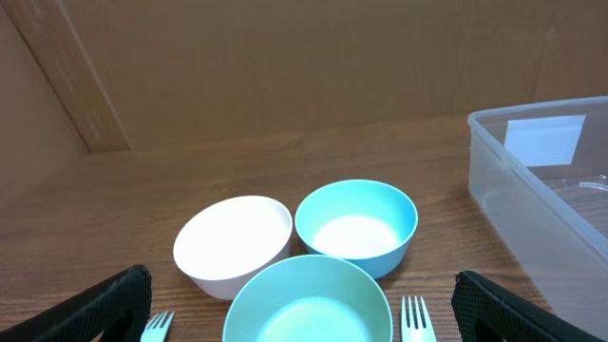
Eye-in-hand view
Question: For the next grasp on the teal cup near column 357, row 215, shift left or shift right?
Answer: Right

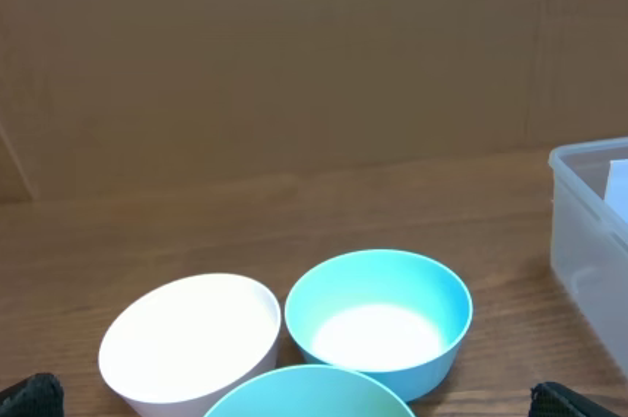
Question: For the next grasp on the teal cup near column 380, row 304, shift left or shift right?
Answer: Right

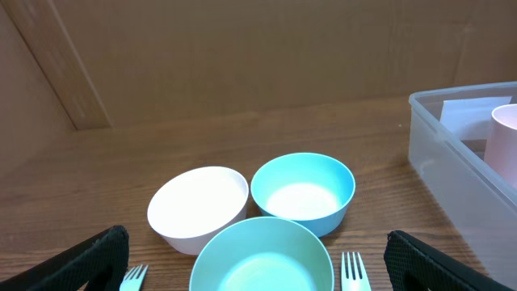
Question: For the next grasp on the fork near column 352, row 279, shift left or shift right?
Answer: Right

